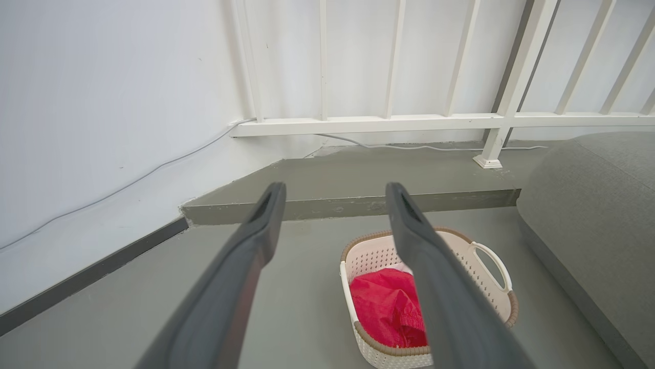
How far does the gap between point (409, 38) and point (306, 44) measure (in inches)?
14.35

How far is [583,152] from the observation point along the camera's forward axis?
0.488m

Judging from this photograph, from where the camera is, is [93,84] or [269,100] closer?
[93,84]

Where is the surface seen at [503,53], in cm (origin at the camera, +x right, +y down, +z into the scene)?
(66.0, -46.0, 91.2)

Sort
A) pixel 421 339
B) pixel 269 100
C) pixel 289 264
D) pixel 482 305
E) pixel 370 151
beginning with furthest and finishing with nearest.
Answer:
pixel 370 151 > pixel 269 100 > pixel 289 264 > pixel 421 339 > pixel 482 305

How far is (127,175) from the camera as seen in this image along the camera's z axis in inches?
22.61

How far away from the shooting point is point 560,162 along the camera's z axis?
525 mm

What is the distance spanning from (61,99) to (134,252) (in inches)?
15.94

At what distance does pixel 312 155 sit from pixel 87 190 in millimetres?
670

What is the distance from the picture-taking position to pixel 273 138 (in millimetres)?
861

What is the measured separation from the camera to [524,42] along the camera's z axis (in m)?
0.688

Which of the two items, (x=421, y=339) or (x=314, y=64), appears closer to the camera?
(x=421, y=339)

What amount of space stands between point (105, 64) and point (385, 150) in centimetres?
84.1

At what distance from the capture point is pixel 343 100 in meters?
0.978

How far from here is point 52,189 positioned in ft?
1.575

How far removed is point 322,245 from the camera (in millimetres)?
693

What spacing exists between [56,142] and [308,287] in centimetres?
60.2

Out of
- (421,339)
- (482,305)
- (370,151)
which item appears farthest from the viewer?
(370,151)

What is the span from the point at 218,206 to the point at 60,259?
364 millimetres

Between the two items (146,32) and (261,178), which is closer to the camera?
(146,32)

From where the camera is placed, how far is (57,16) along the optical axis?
1.298 ft

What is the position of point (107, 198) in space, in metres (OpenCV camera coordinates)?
(-0.509, 0.051, 0.561)

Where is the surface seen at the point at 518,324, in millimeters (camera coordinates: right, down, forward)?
(395, 308, 499)
